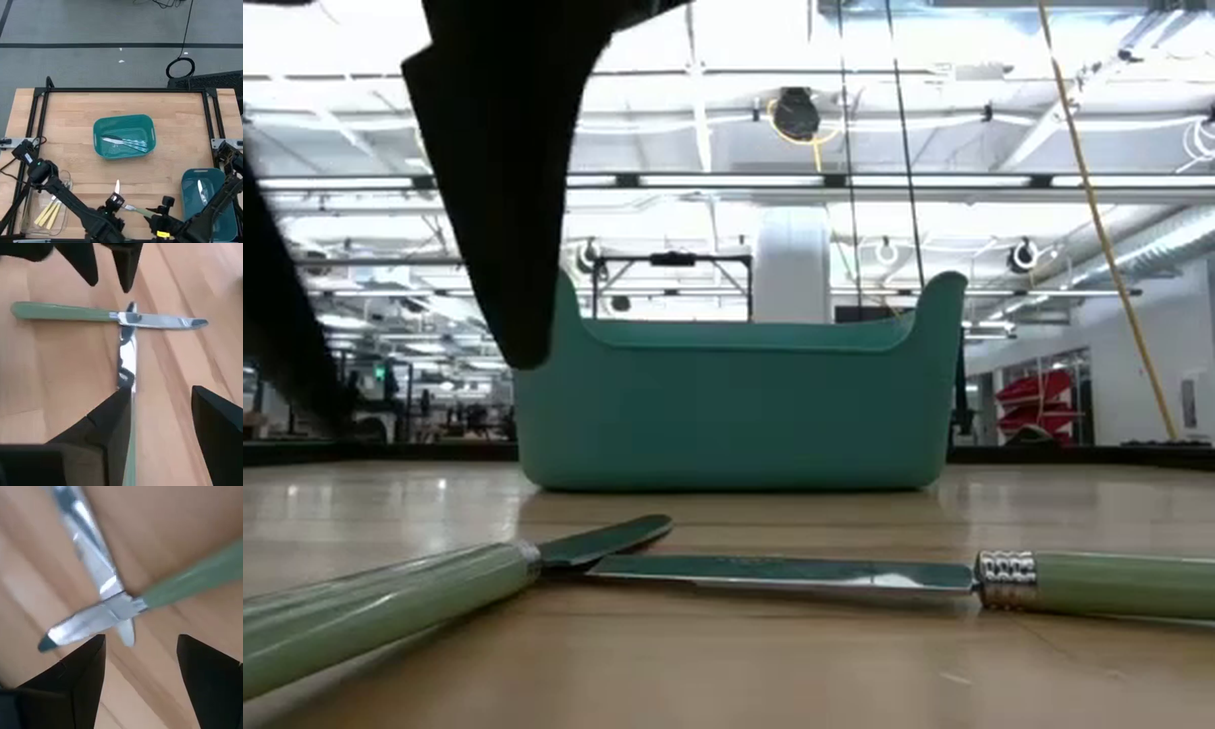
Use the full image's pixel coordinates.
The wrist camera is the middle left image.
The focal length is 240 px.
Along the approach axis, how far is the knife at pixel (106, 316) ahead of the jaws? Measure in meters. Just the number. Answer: 0.158
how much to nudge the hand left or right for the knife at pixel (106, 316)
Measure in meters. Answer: left: 0.044
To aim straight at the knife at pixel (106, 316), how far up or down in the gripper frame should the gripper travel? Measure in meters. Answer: up: 0.003
